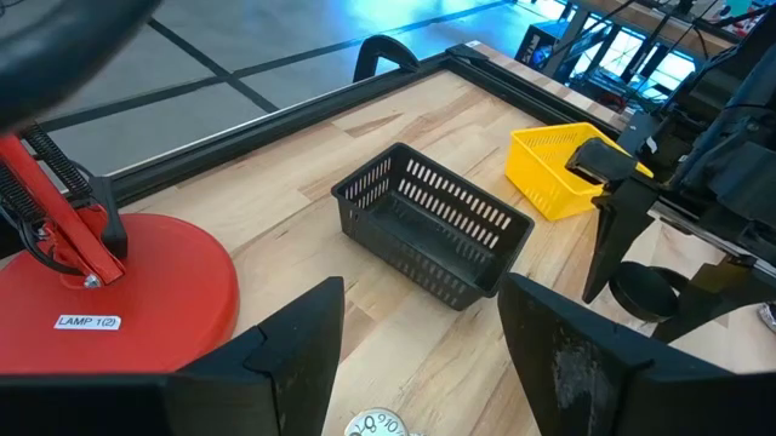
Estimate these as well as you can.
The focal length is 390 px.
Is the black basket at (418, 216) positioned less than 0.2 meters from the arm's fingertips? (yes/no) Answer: No.
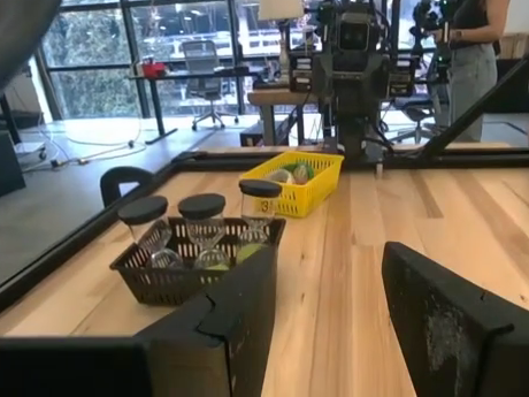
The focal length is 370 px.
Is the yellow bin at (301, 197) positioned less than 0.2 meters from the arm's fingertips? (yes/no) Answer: No.
